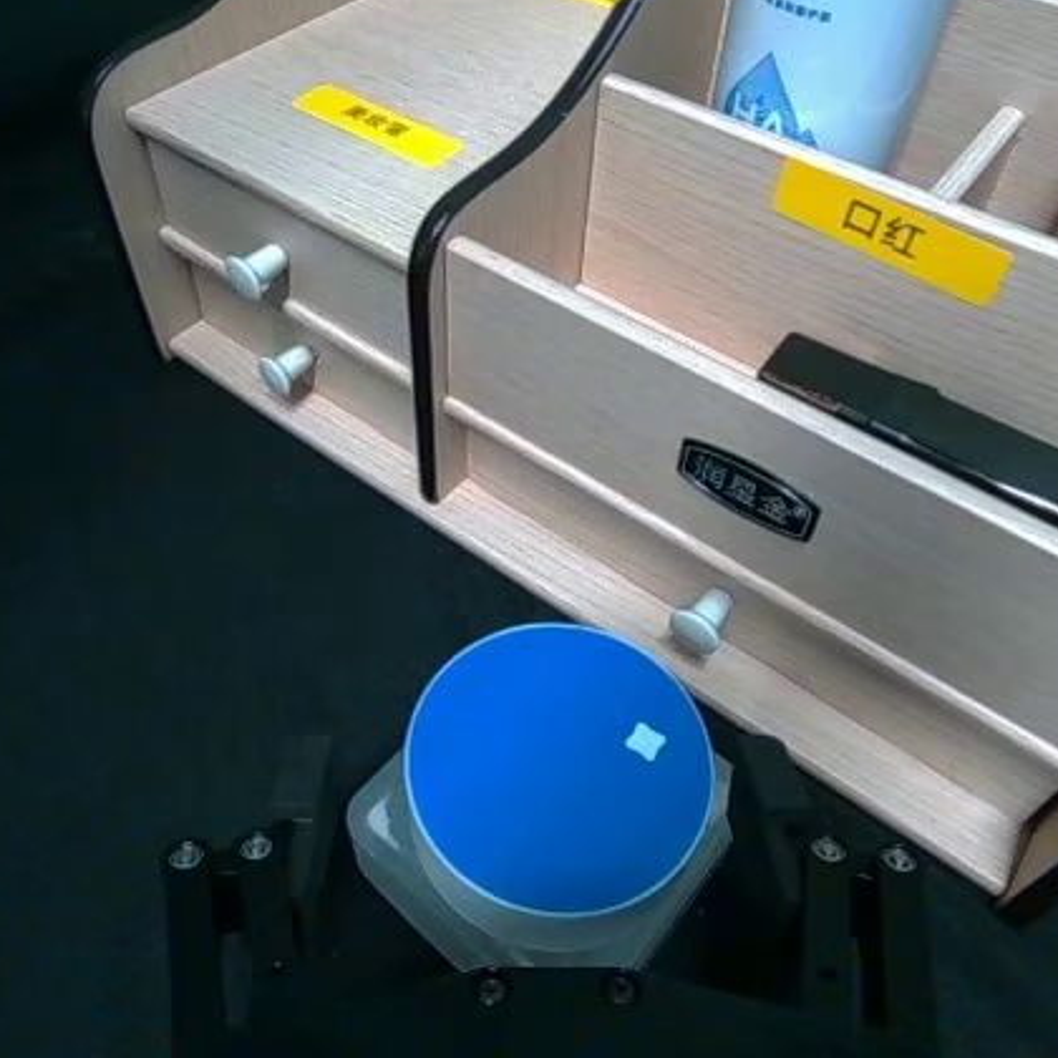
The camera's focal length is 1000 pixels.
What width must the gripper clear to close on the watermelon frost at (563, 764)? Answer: 5.7 centimetres
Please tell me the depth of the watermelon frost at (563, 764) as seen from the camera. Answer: 16.9 centimetres
